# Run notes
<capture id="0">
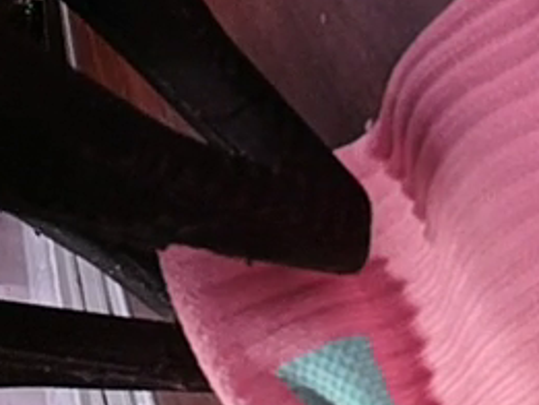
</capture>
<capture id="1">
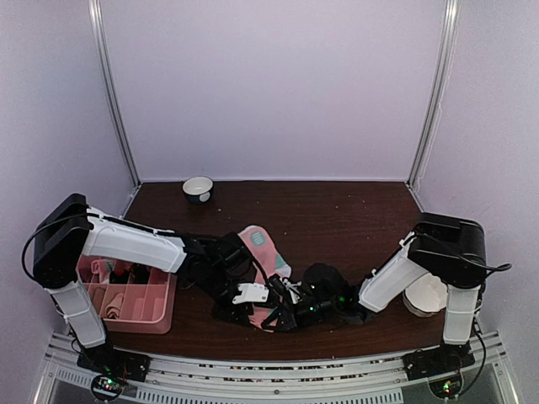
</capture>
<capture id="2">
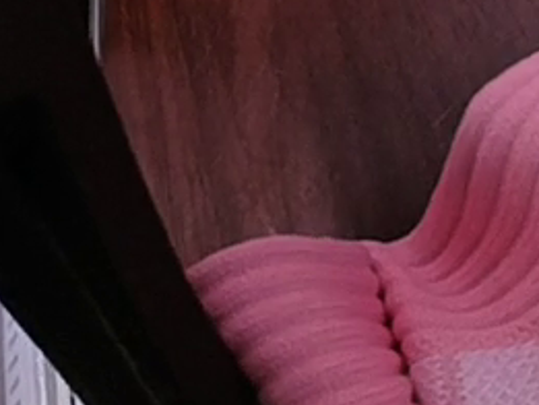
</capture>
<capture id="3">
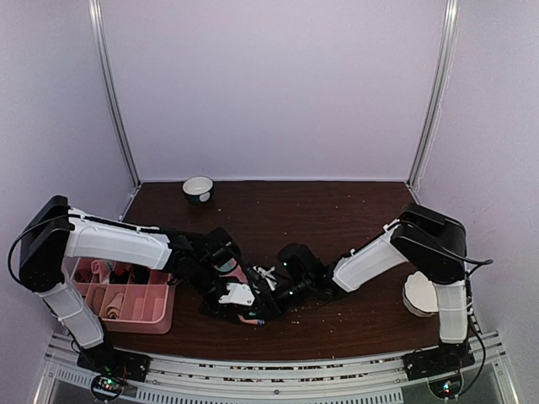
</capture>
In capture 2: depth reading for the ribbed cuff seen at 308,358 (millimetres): 86
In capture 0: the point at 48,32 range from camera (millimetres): 394
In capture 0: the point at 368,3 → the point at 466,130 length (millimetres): 43
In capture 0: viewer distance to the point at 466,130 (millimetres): 89
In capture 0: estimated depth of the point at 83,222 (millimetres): 74
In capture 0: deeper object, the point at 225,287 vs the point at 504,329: point at 225,287
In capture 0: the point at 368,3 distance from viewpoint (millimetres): 122
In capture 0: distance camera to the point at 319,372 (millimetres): 94
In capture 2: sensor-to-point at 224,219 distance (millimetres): 169
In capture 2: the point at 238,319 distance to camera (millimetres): 90
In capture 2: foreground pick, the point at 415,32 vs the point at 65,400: point at 415,32
